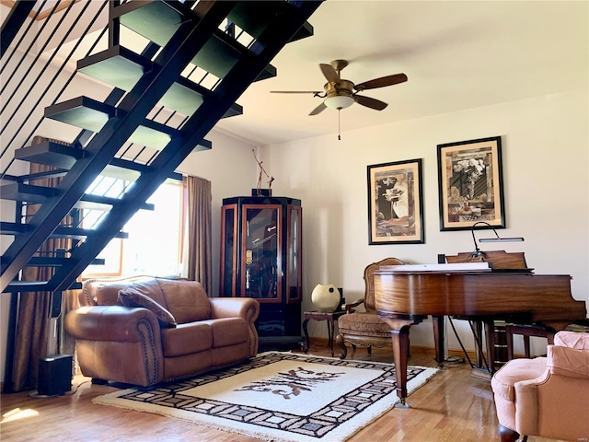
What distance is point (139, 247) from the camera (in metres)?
4.79

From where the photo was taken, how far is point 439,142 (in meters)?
5.29

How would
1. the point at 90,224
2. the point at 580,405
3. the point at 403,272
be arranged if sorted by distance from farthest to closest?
1. the point at 90,224
2. the point at 403,272
3. the point at 580,405

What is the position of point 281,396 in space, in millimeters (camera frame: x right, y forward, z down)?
(-97, 3166, 1274)

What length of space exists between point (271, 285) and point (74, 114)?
350 centimetres

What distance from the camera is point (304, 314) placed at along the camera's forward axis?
557 cm

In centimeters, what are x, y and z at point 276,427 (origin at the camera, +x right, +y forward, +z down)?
(-10, 254, 120)

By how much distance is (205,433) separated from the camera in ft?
8.22

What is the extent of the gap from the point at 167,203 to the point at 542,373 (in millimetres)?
4283

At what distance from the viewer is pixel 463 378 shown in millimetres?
3814

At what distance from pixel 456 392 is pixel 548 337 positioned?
81 centimetres

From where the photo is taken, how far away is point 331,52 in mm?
3738

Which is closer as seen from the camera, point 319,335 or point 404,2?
point 404,2

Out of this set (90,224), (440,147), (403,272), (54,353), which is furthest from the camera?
(440,147)

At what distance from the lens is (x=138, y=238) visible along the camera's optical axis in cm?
478

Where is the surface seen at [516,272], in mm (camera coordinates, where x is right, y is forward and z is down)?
(1464, 2869, 336)

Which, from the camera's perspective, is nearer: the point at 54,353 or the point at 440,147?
the point at 54,353

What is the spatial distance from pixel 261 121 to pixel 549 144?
130 inches

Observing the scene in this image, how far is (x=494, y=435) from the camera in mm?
2426

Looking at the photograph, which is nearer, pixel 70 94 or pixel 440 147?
pixel 70 94

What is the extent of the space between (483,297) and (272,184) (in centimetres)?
422

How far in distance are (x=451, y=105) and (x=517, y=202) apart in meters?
1.32

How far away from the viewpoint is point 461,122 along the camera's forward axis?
518 centimetres
